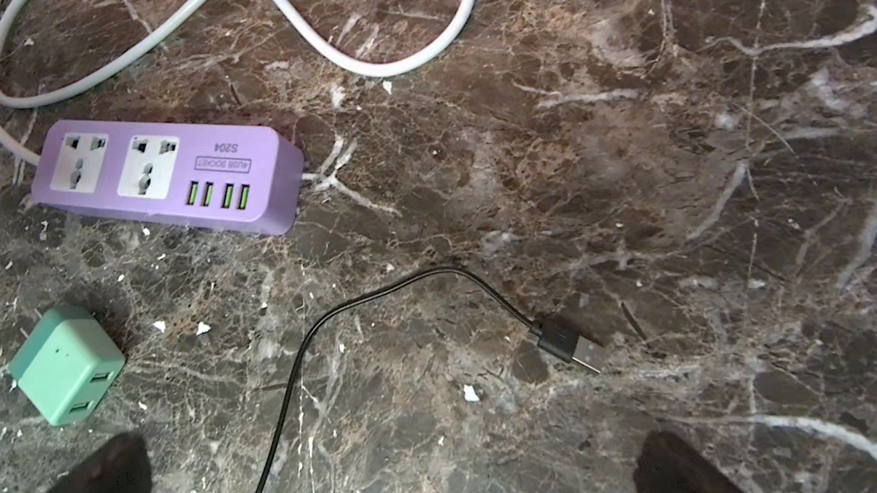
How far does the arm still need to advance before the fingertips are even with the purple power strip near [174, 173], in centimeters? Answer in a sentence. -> The forward distance from the fingertips along the gripper's pointing direction to the purple power strip near [174, 173] is 17.7 cm.
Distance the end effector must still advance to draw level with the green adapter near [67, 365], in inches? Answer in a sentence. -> The along-axis distance from the fingertips to the green adapter near [67, 365] works out to 5.0 in.
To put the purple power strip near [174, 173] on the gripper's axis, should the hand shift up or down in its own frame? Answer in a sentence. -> For pointing at the purple power strip near [174, 173], the required vertical shift in the gripper's own frame is down.
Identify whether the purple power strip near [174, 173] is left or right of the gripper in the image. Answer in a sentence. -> The purple power strip near [174, 173] lies to the gripper's left.
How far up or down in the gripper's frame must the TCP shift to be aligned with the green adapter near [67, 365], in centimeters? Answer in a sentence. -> The up/down offset of the green adapter near [67, 365] from the tool axis, in the tool frame, is 11.3 cm down.
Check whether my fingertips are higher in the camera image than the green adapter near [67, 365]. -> No.
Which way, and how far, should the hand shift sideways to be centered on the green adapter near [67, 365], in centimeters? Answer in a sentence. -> To be in line with the green adapter near [67, 365], the fingertips should slide 17.3 cm left.
